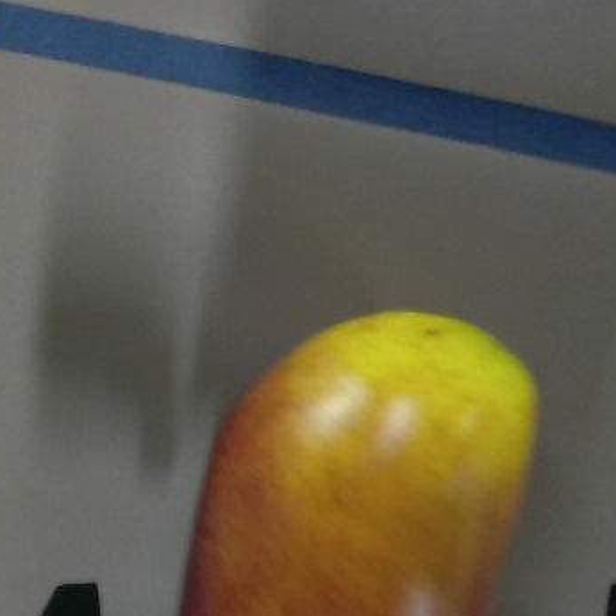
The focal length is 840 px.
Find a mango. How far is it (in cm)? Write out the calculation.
Position in the image: (363, 488)
Opposite edges: (197, 519), (496, 581)
Apparent size = √((496 - 197)² + (581 - 519)²) = 305 px
Real size ≈ 6.4 cm
Distance from the camera = focal length · real size / apparent size = 840 · 6.4 / 305 = 17.6 cm
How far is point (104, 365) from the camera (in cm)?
19.7
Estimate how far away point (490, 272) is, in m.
0.191
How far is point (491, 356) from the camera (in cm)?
17.5
